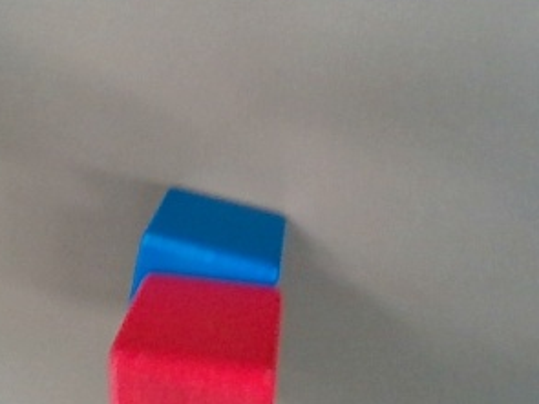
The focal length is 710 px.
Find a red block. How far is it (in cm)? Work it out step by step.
Location: (192, 357)
Opposite edges: (113, 377), (274, 394)
Size in pixels = sqrt((274 - 113)**2 + (394 - 377)**2) = 162 px
Real size ~ 4.6 cm
Depth = focal length * real size / size in pixels = 710 * 4.6 / 162 = 20.2 cm
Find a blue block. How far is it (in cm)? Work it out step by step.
Location: (201, 234)
Opposite edges: (140, 239), (280, 267)
Size in pixels = sqrt((280 - 140)**2 + (267 - 239)**2) = 143 px
Real size ~ 4.9 cm
Depth = focal length * real size / size in pixels = 710 * 4.9 / 143 = 24.3 cm
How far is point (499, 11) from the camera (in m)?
0.238
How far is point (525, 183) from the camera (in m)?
0.258
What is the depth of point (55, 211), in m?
0.303
